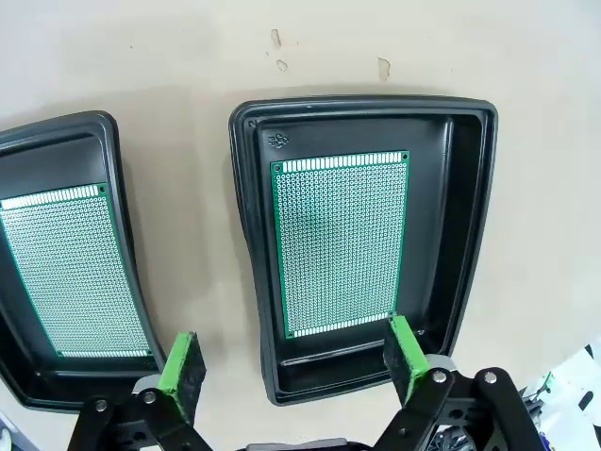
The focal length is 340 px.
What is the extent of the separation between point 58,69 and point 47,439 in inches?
12.81

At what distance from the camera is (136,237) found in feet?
0.55

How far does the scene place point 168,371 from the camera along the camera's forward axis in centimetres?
11.0

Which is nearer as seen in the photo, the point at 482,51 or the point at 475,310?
the point at 482,51

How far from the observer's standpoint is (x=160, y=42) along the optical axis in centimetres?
13.4

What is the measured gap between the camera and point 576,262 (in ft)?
0.93

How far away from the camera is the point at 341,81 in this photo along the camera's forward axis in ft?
0.53

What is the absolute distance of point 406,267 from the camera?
0.22 metres

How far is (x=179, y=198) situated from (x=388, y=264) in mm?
133

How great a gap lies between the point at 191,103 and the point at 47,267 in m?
0.13

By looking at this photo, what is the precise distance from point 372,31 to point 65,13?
0.16 m

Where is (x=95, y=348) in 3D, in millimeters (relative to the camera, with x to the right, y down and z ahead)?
(-138, 82, 190)

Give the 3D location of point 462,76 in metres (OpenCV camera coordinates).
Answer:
(0.097, -0.089, 0.175)

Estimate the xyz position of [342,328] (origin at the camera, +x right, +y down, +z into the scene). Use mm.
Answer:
(29, 71, 227)

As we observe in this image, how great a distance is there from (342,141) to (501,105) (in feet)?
0.38

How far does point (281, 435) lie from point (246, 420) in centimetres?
4.4

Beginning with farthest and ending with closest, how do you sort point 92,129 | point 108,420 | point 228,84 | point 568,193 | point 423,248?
point 568,193
point 423,248
point 228,84
point 92,129
point 108,420

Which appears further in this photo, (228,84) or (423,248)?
(423,248)

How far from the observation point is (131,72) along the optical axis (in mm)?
136

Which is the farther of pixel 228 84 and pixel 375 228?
pixel 375 228

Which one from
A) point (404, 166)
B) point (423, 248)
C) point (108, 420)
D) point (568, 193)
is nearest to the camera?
point (108, 420)

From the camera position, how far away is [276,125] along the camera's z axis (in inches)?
6.46

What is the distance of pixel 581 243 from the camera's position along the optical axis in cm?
27.2
